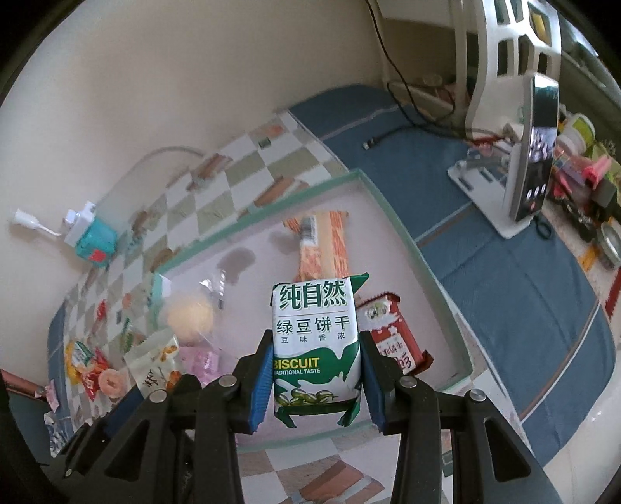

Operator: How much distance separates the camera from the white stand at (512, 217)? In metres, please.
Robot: Approximately 0.183 m.
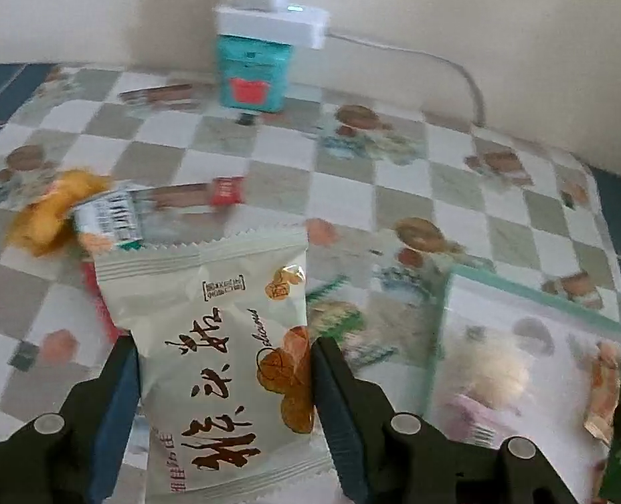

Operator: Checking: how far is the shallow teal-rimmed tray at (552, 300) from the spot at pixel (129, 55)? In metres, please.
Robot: Approximately 0.582 m.
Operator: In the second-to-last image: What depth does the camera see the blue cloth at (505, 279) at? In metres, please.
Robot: Approximately 0.182 m.
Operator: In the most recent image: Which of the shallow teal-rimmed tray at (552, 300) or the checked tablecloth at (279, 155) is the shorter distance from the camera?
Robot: The shallow teal-rimmed tray.
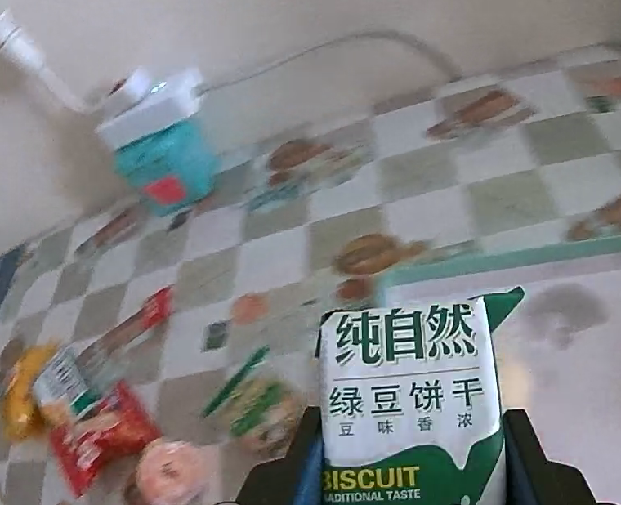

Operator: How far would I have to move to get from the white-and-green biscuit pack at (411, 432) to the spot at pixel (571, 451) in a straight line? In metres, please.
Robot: Approximately 0.192 m.
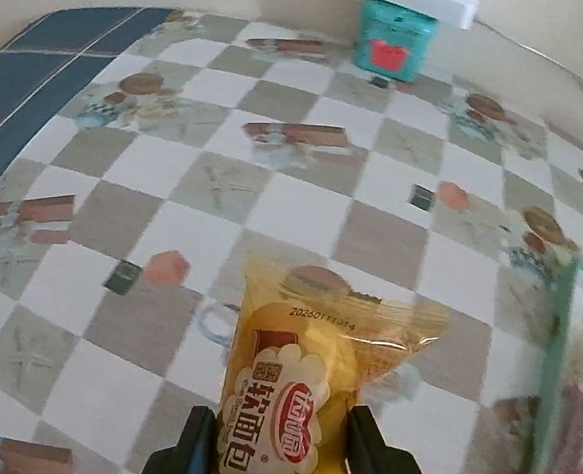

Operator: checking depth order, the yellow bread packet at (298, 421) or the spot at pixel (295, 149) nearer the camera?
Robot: The yellow bread packet at (298, 421).
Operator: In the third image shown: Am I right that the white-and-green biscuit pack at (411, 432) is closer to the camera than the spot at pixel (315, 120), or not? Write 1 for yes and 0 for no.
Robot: 1
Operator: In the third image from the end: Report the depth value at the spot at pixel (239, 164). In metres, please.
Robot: Approximately 0.407 m.
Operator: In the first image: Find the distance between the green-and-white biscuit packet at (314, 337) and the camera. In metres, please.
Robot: Approximately 0.102 m.
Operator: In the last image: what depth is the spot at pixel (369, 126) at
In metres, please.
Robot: Approximately 0.368 m.
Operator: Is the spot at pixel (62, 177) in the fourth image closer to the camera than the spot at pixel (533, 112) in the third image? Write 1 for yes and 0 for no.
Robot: 1
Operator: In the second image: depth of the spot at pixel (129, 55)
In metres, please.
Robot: Approximately 0.472 m.
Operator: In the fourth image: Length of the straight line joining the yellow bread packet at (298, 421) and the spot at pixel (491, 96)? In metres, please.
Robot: Approximately 0.490 m.
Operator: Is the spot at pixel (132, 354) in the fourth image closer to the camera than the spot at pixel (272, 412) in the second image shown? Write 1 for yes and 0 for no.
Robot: 0
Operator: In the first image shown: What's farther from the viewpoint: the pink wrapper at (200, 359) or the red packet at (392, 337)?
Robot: The pink wrapper.
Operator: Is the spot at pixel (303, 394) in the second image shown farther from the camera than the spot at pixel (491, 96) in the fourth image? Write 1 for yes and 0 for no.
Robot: 0
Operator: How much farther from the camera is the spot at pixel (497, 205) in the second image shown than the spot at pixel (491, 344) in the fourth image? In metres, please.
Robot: 0.185 m.
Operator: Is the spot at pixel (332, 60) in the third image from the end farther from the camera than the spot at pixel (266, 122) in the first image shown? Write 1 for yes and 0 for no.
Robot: 1
